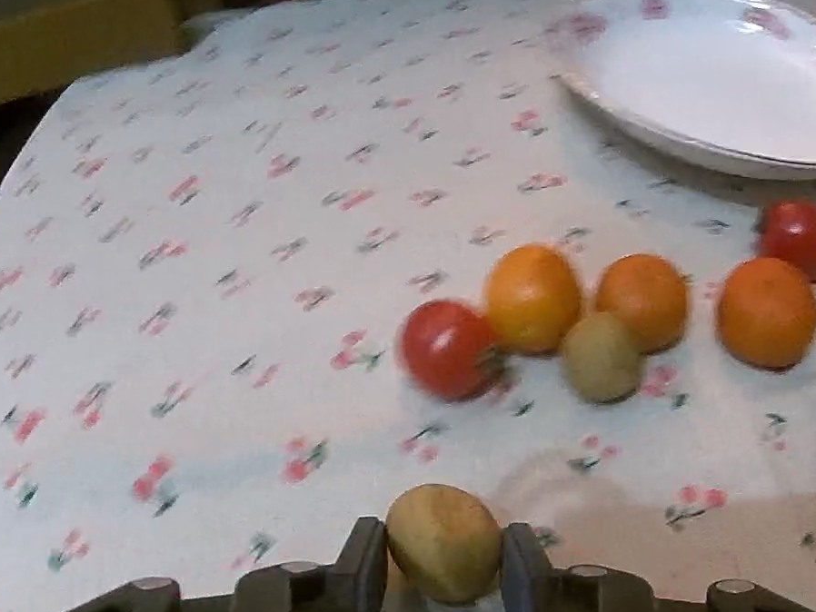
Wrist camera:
Would lifting the white flowered plate seen at (x=733, y=83) straight up in the picture leave it on the right side of the image?
Yes
Where, right or left, would the cloth seen at (x=157, y=374) be in a top-bottom flipped copy of the picture?
Left
